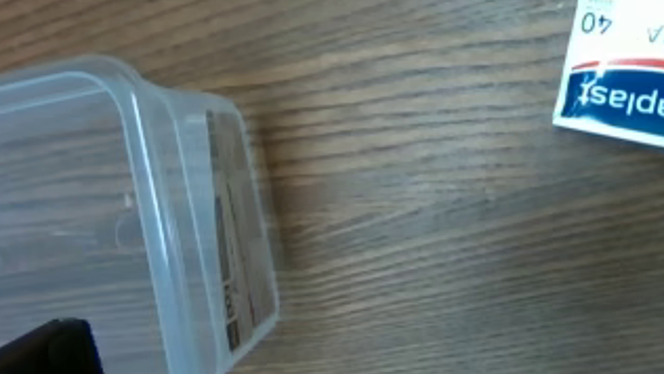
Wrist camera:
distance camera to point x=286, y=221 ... 13 in.
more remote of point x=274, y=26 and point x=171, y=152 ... Point x=274, y=26.
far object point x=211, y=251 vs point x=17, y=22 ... Point x=17, y=22.
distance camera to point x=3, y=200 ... 14 in.
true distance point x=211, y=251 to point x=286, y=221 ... 3 in.
